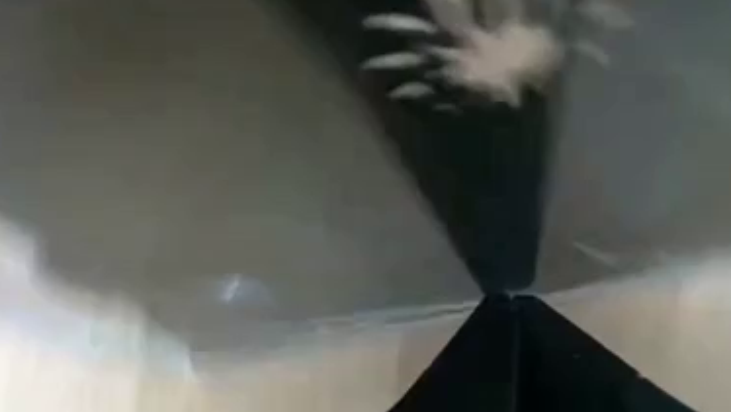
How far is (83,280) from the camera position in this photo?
132 mm

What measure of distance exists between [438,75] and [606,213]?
44mm

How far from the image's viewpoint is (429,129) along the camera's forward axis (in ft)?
0.414

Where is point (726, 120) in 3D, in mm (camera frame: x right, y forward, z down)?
(74, 121, -18)

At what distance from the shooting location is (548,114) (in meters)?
0.123

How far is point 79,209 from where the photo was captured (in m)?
0.134

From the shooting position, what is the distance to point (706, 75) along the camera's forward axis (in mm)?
121

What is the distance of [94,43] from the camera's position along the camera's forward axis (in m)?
0.132

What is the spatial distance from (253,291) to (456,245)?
4.2cm

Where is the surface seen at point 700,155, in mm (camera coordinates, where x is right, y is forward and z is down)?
(68, 121, -11)

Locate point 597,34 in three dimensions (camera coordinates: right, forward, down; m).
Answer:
(0.047, 0.122, -0.034)

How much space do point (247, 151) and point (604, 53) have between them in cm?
7.4

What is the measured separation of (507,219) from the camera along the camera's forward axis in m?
0.123

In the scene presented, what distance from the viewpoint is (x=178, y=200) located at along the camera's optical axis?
132mm

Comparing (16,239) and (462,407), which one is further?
(16,239)

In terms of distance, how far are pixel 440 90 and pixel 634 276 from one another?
0.054 metres

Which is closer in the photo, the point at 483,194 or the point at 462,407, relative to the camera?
the point at 462,407

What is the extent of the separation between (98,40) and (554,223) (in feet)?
0.316

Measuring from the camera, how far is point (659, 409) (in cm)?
6.3

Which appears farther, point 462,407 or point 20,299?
point 20,299

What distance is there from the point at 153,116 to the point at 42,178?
2.6cm
